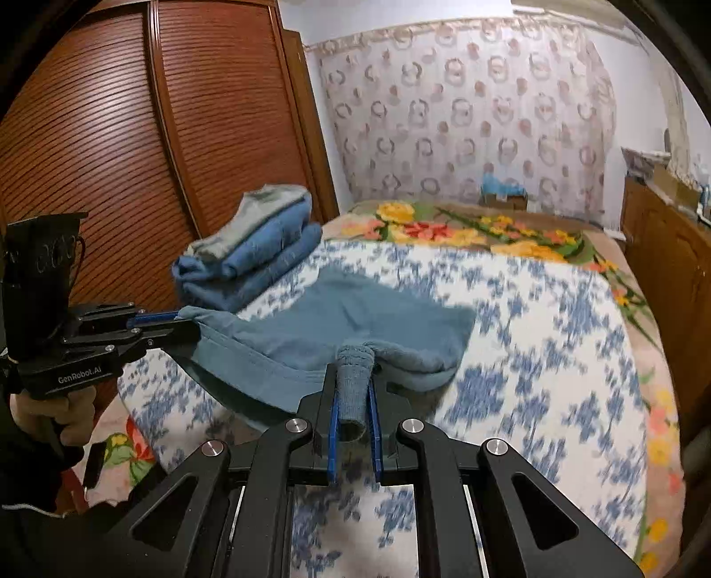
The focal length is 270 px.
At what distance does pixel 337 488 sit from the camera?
0.19 meters

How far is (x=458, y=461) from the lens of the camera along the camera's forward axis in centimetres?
6.6

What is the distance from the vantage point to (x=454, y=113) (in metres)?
1.52

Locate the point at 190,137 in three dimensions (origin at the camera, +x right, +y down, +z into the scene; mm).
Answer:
(-562, -598, 720)

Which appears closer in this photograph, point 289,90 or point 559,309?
point 559,309

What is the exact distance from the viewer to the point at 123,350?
0.384 feet

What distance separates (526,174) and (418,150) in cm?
83.5

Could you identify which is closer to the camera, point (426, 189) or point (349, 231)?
point (349, 231)

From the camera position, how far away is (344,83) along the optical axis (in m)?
1.73

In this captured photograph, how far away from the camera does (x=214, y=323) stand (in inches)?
7.06

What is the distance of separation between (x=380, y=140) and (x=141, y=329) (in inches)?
89.26

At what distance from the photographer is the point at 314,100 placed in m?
1.86

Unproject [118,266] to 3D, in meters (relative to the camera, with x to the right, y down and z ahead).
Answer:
(-0.713, -0.127, 0.626)

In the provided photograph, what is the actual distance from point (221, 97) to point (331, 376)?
46.62 inches

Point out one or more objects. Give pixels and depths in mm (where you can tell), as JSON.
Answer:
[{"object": "slatted wardrobe", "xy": [111, 155]}, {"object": "ribbed cuff", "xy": [353, 387], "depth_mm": 104}, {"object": "pants", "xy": [355, 315]}]

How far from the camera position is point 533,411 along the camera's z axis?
0.20m

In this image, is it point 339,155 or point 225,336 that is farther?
point 339,155

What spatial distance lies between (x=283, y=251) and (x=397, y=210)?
41.40 inches
